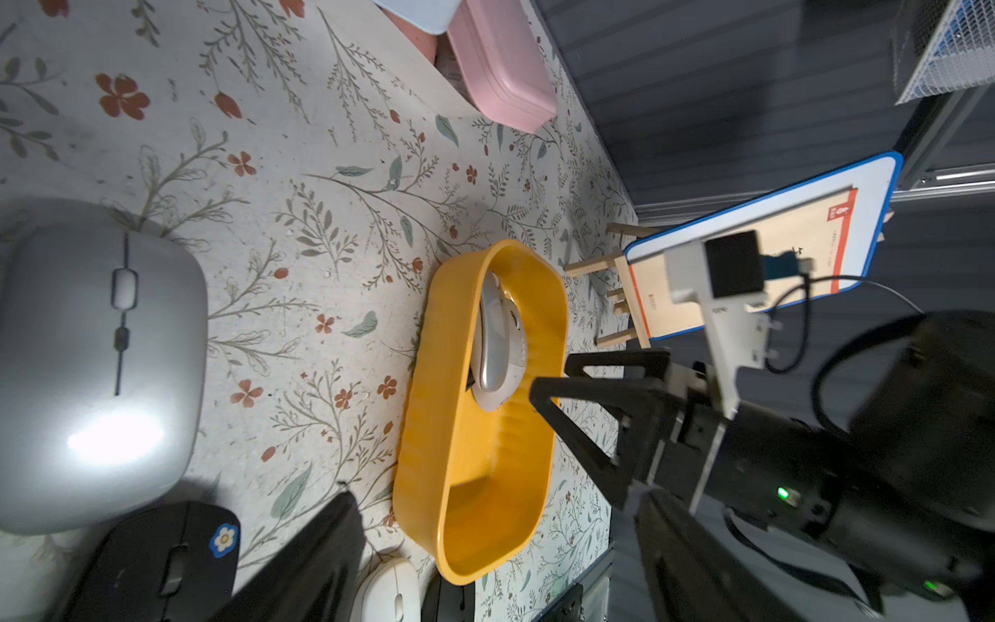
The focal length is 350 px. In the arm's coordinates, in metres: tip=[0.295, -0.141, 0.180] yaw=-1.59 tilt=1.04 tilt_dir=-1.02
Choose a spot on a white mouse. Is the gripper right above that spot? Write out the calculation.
White mouse: pixel (388, 597)
Spot straight below the gripper: (248, 415)
Gap right in the picture ≈ 0.081 m
Gap up in the picture ≈ -0.134 m
Picture right, in the arm's axes = (cos(yaw), sin(yaw)) = (cos(-1.59), sin(-1.59)) = (-0.019, -1.000)
Picture up, in the arm's axes = (-sin(yaw), cos(yaw)) = (1.000, -0.019)
Move = gap right * picture right + gap up * picture up = 0.081 * (-0.019, -1.000) + (-0.134) * (1.000, -0.019) = (-0.136, -0.078) m
New position = tip + move = (0.295, -0.141) + (-0.136, -0.078) = (0.159, -0.219) m
Distance to move = sqrt((-0.136)^2 + (-0.078)^2) = 0.157 m
Lined up (within 0.02 m)? 0.157 >= 0.02, so no
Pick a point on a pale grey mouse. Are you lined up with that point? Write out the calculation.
Pale grey mouse: pixel (105, 290)
Spot straight below the gripper: (248, 415)
Gap right in the picture ≈ -0.056 m
Gap up in the picture ≈ 0.059 m
Picture right, in the arm's axes = (cos(yaw), sin(yaw)) = (cos(-1.59), sin(-1.59)) = (-0.019, -1.000)
Picture up, in the arm's axes = (-sin(yaw), cos(yaw)) = (1.000, -0.019)
Move = gap right * picture right + gap up * picture up = -0.056 * (-0.019, -1.000) + 0.059 * (1.000, -0.019) = (0.060, 0.055) m
New position = tip + move = (0.295, -0.141) + (0.060, 0.055) = (0.355, -0.086) m
Distance to move = sqrt(0.060^2 + 0.055^2) = 0.081 m
Lined up (within 0.02 m)? 0.081 >= 0.02, so no
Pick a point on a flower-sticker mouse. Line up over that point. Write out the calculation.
Flower-sticker mouse: pixel (226, 536)
Spot straight below the gripper: (248, 415)
Gap right in the picture ≈ -0.015 m
Gap up in the picture ≈ -0.049 m
Picture right, in the arm's axes = (cos(yaw), sin(yaw)) = (cos(-1.59), sin(-1.59)) = (-0.019, -1.000)
Picture up, in the arm's axes = (-sin(yaw), cos(yaw)) = (1.000, -0.019)
Move = gap right * picture right + gap up * picture up = -0.015 * (-0.019, -1.000) + (-0.049) * (1.000, -0.019) = (-0.049, 0.016) m
New position = tip + move = (0.295, -0.141) + (-0.049, 0.016) = (0.246, -0.125) m
Distance to move = sqrt((-0.049)^2 + 0.016^2) = 0.052 m
Lined up to begin with (within 0.02 m)? 0.052 >= 0.02, so no
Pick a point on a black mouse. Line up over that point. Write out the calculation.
Black mouse: pixel (160, 571)
Spot straight below the gripper: (248, 415)
Gap right in the picture ≈ -0.039 m
Gap up in the picture ≈ -0.049 m
Picture right, in the arm's axes = (cos(yaw), sin(yaw)) = (cos(-1.59), sin(-1.59)) = (-0.019, -1.000)
Picture up, in the arm's axes = (-sin(yaw), cos(yaw)) = (1.000, -0.019)
Move = gap right * picture right + gap up * picture up = -0.039 * (-0.019, -1.000) + (-0.049) * (1.000, -0.019) = (-0.048, 0.040) m
New position = tip + move = (0.295, -0.141) + (-0.048, 0.040) = (0.247, -0.101) m
Distance to move = sqrt((-0.048)^2 + 0.040^2) = 0.062 m
Lined up to begin with (within 0.02 m)? 0.062 >= 0.02, so no
